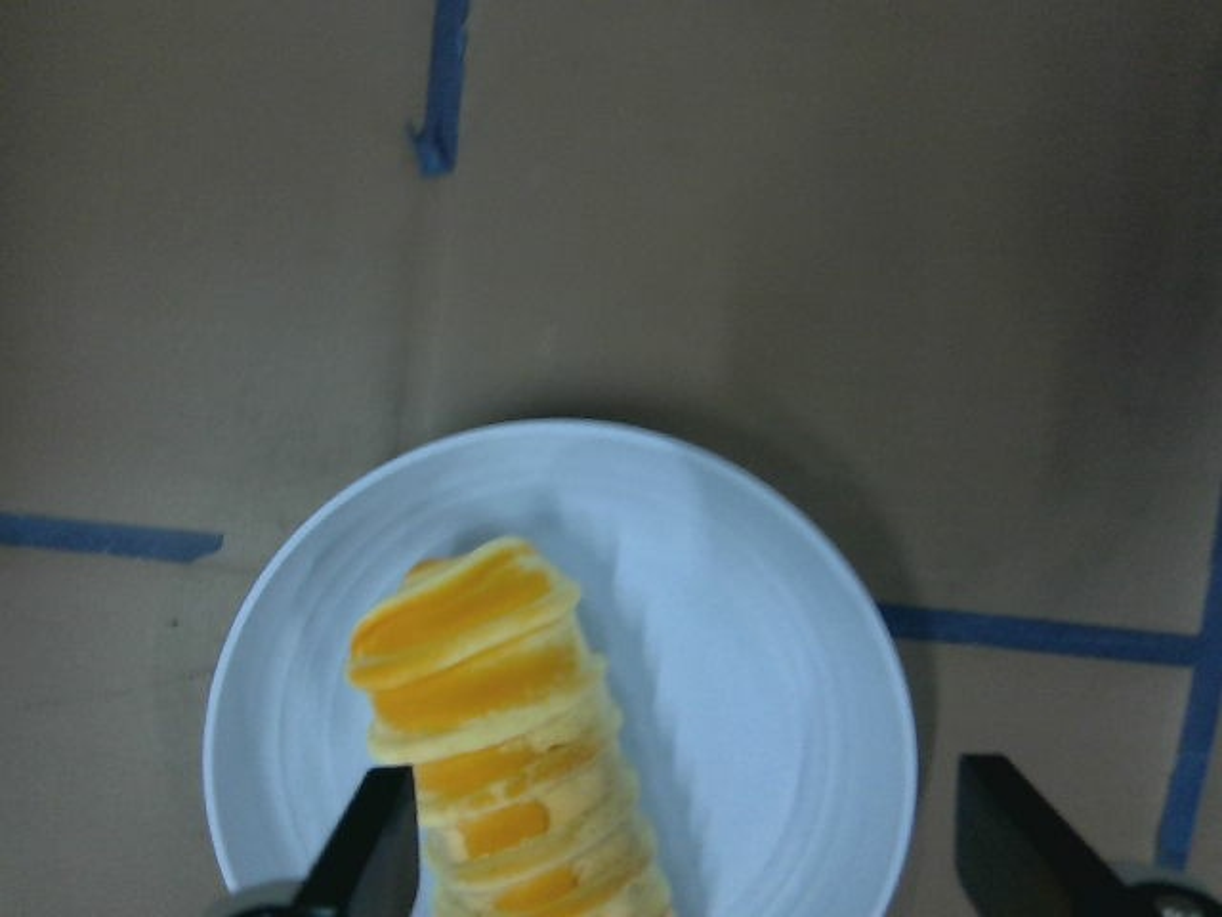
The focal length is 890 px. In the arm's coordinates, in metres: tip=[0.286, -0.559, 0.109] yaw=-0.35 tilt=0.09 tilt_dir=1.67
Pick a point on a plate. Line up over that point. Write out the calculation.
Plate: pixel (760, 692)
Spot straight below the gripper: (670, 642)
Error right in the picture ≈ 0.027 m
Error up in the picture ≈ -0.016 m
Picture right, in the arm's axes = (cos(yaw), sin(yaw)) = (cos(-0.35), sin(-0.35)) = (0.939, -0.343)
Picture up, in the arm's axes = (-sin(yaw), cos(yaw)) = (0.343, 0.939)
Move = error right × picture right + error up × picture up = 0.027 × (0.939, -0.343) + (-0.016) × (0.343, 0.939) = (0.020, -0.024) m
Target = tip + move = (0.286, -0.559) + (0.020, -0.024) = (0.306, -0.583) m
Length of the move = √(0.020² + (-0.024)²) = 0.031 m
Lined up before the move (within 0.02 m)? 0.031 ≥ 0.02, so no
